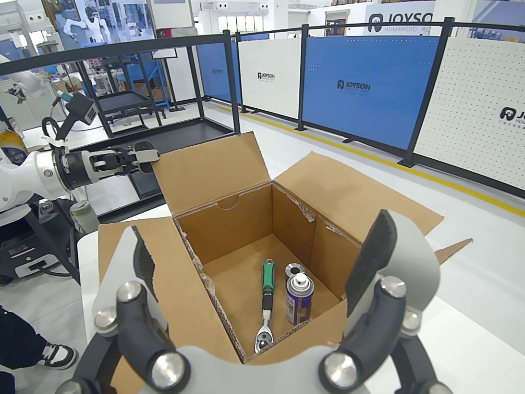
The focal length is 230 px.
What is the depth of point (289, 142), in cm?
283.5
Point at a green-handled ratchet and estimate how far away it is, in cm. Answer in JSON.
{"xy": [265, 336], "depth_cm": 37.8}
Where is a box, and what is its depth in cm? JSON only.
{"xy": [233, 218], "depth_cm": 50.8}
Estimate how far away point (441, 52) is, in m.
1.726
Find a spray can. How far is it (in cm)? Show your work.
Position in the image: (299, 287)
Endpoints: (286, 298), (311, 298)
Span in the image = 311 - 286 = 25 px
Real span ~ 3.9 cm
Depth = focal length * real span / span in the image = 230 * 3.9 / 25 = 35.9 cm
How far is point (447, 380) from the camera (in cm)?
33.1
